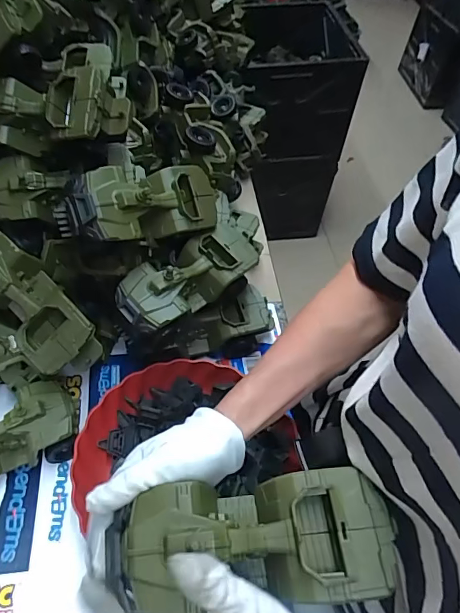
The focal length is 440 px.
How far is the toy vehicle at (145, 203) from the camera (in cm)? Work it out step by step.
Edges: (53, 209), (216, 209)
Actual size: about 18.7 cm
Size in pixels = 216 - 53 = 163 px
Distance from the camera = focal length * actual size / size in pixels = 440 * 18.7 / 163 = 50.5 cm
